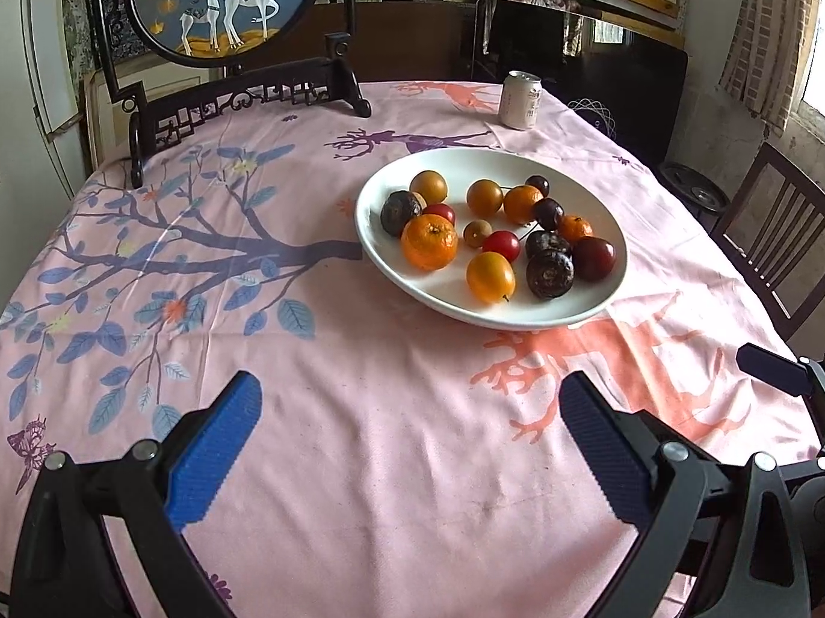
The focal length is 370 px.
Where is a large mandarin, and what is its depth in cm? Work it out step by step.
Position in the image: (429, 243)
Edge pixels: (401, 242), (459, 242)
Size in the image = 459 - 401 = 58 px
Real size ≈ 4.7 cm
Distance from the camera = focal length × real size / size in the image = 370 × 4.7 / 58 = 30.0 cm
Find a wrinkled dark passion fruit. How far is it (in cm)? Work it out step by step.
Position in the image: (398, 211)
Edge pixels: (382, 228), (416, 192)
Size in the image = √((416 - 382)² + (228 - 192)²) = 50 px
Real size ≈ 4.3 cm
Distance from the camera = focal length × real size / size in the image = 370 × 4.3 / 50 = 31.8 cm
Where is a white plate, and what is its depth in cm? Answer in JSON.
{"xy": [529, 311], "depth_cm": 28.1}
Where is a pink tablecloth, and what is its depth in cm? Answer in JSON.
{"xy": [348, 457], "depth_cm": 20.0}
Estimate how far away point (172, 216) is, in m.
0.36
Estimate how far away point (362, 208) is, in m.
0.32
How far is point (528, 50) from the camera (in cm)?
107.7
